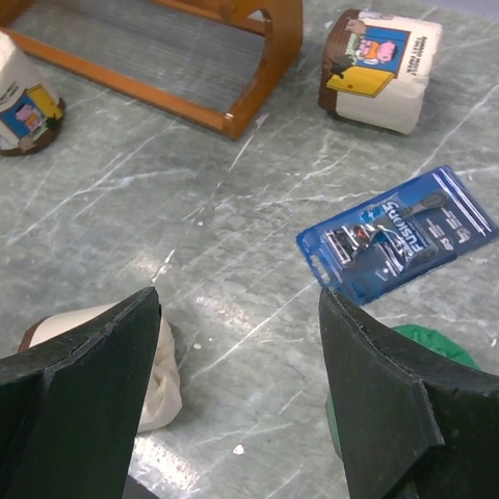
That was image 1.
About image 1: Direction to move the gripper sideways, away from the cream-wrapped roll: left.
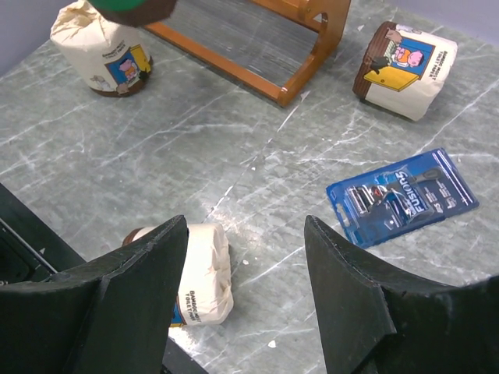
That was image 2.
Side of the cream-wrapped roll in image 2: right.
